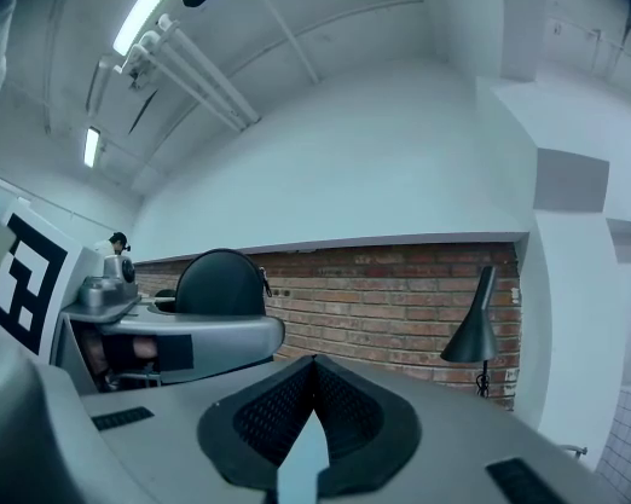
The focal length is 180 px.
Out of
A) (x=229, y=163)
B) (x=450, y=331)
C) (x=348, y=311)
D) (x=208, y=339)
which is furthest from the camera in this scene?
(x=229, y=163)

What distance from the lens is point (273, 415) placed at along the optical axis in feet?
0.211

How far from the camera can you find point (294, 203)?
1.003 metres

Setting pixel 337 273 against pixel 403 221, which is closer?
pixel 403 221

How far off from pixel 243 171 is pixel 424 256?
1.414m

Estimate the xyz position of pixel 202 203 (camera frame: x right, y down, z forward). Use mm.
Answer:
(-1040, -464, 1538)

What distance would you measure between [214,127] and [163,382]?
107.28 inches

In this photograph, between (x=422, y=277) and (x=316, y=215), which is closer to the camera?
(x=422, y=277)

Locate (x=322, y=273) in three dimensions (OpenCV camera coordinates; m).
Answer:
(0.033, 0.107, 0.902)

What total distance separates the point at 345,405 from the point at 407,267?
0.762m

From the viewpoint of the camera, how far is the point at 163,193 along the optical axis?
2380 millimetres

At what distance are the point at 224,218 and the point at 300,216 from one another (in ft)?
2.281

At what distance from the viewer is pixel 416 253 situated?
731mm

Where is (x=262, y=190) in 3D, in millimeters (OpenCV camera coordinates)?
(-348, -414, 1183)

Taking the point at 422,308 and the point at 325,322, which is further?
the point at 325,322

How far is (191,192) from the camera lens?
175.3 centimetres

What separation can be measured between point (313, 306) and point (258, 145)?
139.3 centimetres

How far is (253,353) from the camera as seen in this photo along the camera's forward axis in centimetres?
9.0

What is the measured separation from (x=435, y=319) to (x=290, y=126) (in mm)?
1600

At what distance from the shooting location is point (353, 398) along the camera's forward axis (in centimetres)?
6.5

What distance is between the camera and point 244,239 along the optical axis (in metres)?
1.098

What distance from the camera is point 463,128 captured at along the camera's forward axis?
699 mm

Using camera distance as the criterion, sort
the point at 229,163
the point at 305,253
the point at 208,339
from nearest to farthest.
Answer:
the point at 208,339, the point at 305,253, the point at 229,163
